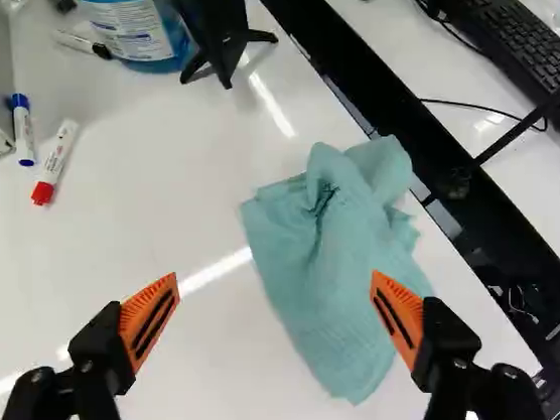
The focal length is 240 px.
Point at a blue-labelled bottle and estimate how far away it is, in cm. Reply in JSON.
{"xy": [129, 9], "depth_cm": 26.7}
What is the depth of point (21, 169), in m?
0.320
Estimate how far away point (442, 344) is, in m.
0.102
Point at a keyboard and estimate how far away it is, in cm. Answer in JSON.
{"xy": [537, 59], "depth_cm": 29.3}
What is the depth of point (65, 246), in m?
0.292
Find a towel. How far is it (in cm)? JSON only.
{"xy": [326, 226], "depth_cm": 23.5}
